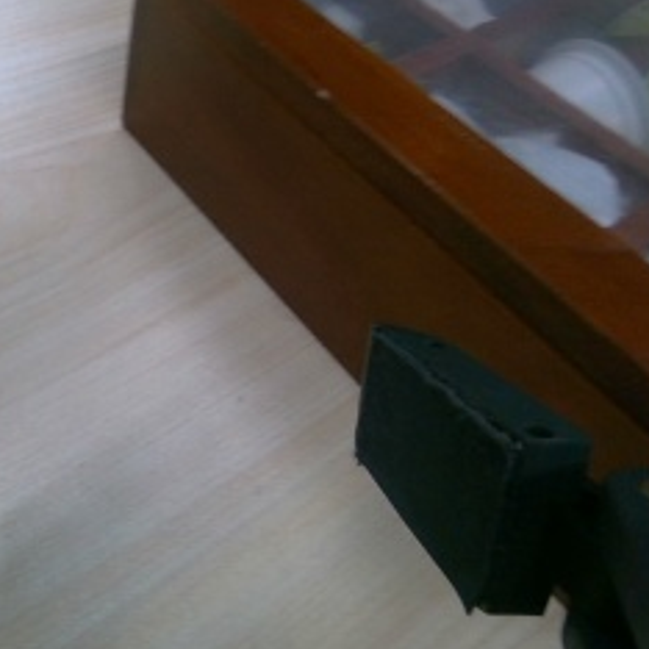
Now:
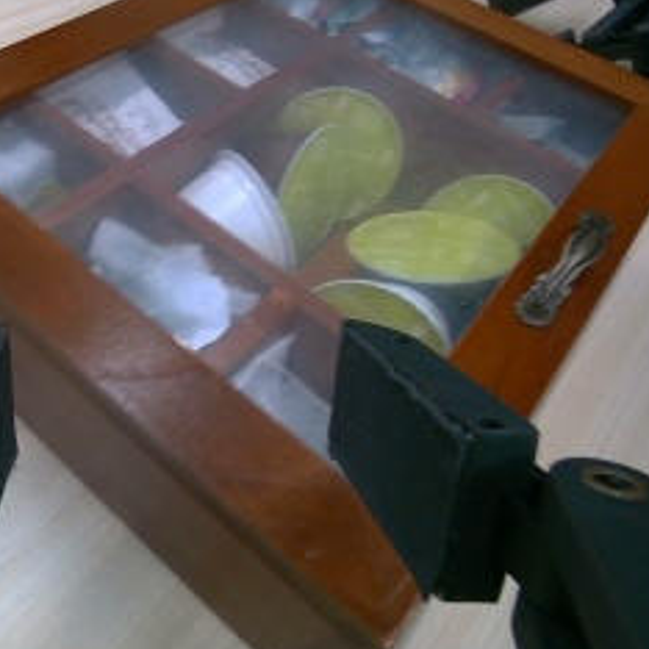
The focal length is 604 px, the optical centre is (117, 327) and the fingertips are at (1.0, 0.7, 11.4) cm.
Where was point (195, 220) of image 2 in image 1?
[555, 103]
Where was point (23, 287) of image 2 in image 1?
[392, 126]
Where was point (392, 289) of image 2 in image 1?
out of view
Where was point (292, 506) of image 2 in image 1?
out of view
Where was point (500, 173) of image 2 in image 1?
out of view
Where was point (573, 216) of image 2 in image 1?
out of view
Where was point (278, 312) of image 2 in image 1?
out of view
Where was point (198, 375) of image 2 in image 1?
[609, 252]
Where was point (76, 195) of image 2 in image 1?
[420, 56]
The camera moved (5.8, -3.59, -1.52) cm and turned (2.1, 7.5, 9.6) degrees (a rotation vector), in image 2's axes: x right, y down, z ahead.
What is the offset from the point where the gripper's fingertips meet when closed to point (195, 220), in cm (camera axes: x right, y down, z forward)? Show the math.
In image 1: (555, 103)
Lens distortion: small
With the camera's turn undone = (555, 103) rotated by (-2.1, -7.5, -9.6) degrees = (403, 86)
Parallax in x = 403 - 195 = 208 px
Pixels from centre = 403 - 117 = 286 px
Depth = (focal length * move right - pixels from centre * move ahead) / parallax = (604 * 5.8 - 286 * (-1.52)) / 208 = (3503.2 - (-434.72)) / 208 = 3937.92 / 208 = 18.9 cm
Right of the camera = (x - centre x) * depth / focal length = (195 - 117) * 18.9 / 604 = 2.4 cm
Down from the camera = (y - centre y) * depth / focal length = (220 - 327) * 18.9 / 604 = -3.3 cm
From the fingertips = (right, down, depth) - fingertips = (2.4, -3.3, 18.9) - (1.0, 0.7, 11.4) = (1.4, -4.0, 7.5) cm
Between the fingers? no
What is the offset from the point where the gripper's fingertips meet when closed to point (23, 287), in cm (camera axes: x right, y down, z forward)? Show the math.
In image 1: (392, 126)
Lens distortion: small
With the camera's turn undone = (392, 126) rotated by (-2.1, -7.5, -9.6) degrees = (266, 125)
Parallax in x = 266 - 23 = 243 px
Pixels from centre = 266 - 117 = 149 px
Depth = (focal length * move right - pixels from centre * move ahead) / parallax = (604 * 5.8 - 149 * (-1.52)) / 243 = (3503.2 - (-226.48)) / 243 = 3729.68 / 243 = 15.3 cm
Right of the camera = (x - centre x) * depth / focal length = (23 - 117) * 15.3 / 604 = -2.4 cm
Down from the camera = (y - centre y) * depth / focal length = (287 - 327) * 15.3 / 604 = -1.0 cm
From the fingertips = (right, down, depth) - fingertips = (-2.4, -1.0, 15.3) - (1.0, 0.7, 11.4) = (-3.4, -1.7, 3.9) cm
Between the fingers? no
